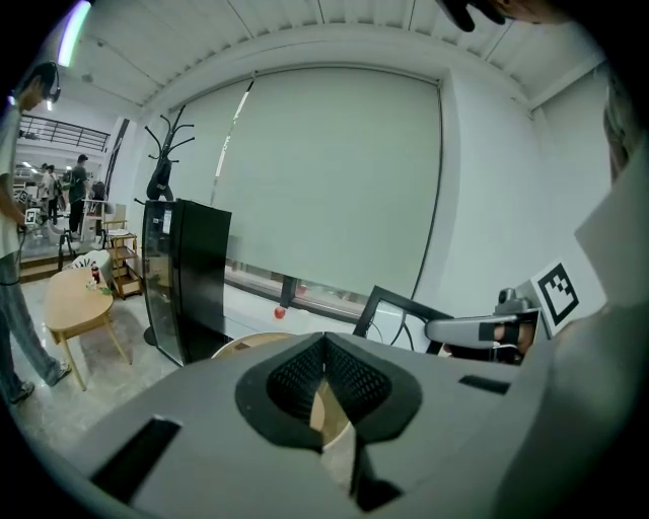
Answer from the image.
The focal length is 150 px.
If I'm looking through this camera, how far away is point (260,155)? [inches] A rough figure will do. Number only. Answer: 40
what is distance between point (342,257) and point (225,172)
[inches] A rough figure will do. Number only. Answer: 48
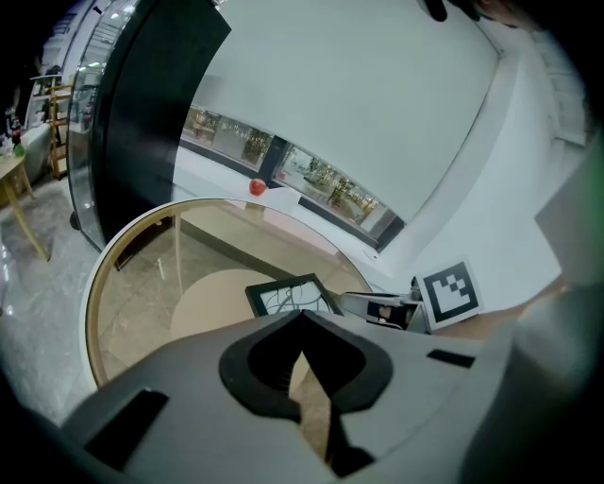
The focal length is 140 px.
If I'm looking through this camera, how far away is point (375,245)? [inches] A rough figure will do. Number only. Answer: 39
what is distance between point (375,245) and point (384,134)
[inches] A rough figure will do. Number only. Answer: 28
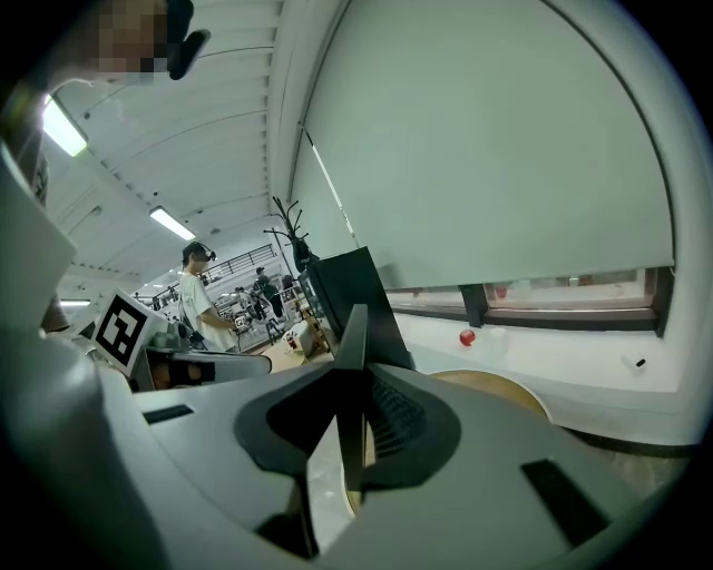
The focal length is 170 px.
If I'm looking through this camera, how far away is point (374,284)? [inches] A rough figure will do. Number only. Answer: 40
what is distance between point (438,179) and point (374,284)
[inches] A rough figure will do. Number only. Answer: 26
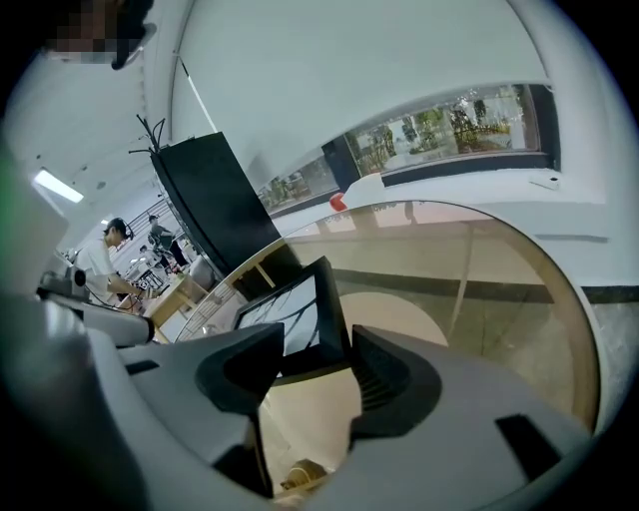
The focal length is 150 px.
If I'm looking through this camera, how far away is point (392,141)? [inches] A rough figure will do. Number only. Answer: 22
what is distance between point (443,147) and point (217,207)
[inches] A rough figure will do. Number only. Answer: 42
